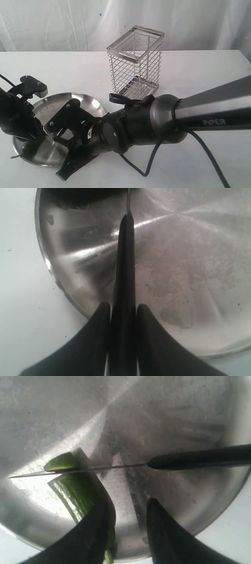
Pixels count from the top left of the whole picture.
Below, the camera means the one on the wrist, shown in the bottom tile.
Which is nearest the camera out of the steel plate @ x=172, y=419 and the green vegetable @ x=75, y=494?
green vegetable
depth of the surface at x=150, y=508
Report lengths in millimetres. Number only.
103
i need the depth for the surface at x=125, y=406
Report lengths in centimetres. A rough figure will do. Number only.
17
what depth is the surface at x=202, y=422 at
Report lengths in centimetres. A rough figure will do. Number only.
17
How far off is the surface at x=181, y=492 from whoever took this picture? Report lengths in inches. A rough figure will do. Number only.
7
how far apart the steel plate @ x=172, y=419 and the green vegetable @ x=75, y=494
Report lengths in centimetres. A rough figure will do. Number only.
10
